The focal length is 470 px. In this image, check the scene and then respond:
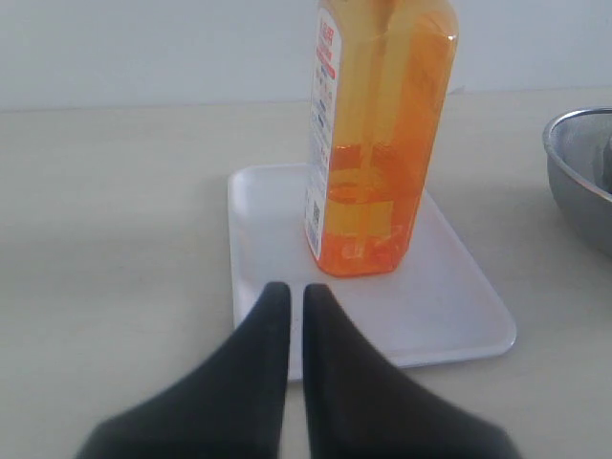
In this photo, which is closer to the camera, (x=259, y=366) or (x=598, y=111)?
(x=259, y=366)

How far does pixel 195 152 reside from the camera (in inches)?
21.91

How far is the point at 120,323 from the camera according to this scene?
0.342 m

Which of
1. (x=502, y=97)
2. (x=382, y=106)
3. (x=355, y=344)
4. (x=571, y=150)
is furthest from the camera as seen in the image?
(x=502, y=97)

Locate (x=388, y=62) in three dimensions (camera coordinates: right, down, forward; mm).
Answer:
(50, -86, 279)

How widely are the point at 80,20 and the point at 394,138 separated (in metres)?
0.466

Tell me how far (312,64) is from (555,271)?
0.411 metres

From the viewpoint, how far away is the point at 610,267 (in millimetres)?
398

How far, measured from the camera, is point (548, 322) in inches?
13.69

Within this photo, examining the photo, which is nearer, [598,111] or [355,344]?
[355,344]

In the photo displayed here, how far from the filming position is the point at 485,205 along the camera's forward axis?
472 mm

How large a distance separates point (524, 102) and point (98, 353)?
0.642 m

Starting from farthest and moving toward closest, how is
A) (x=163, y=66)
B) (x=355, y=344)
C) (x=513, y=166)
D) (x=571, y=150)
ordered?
(x=163, y=66)
(x=513, y=166)
(x=571, y=150)
(x=355, y=344)

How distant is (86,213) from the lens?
1.485 ft

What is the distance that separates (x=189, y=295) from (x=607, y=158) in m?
0.382

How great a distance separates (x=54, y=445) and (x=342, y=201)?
22.8 centimetres

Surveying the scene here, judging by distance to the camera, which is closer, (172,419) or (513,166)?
(172,419)

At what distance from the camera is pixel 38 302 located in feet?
1.175

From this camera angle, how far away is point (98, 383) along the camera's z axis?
30.2 centimetres

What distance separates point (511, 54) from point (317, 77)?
1.595ft

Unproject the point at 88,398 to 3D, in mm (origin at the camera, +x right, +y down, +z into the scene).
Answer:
(-133, 117, 293)

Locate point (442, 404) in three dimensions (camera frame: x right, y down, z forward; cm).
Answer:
(1.9, 2.7, 6.4)

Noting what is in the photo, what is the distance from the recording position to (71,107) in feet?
2.113
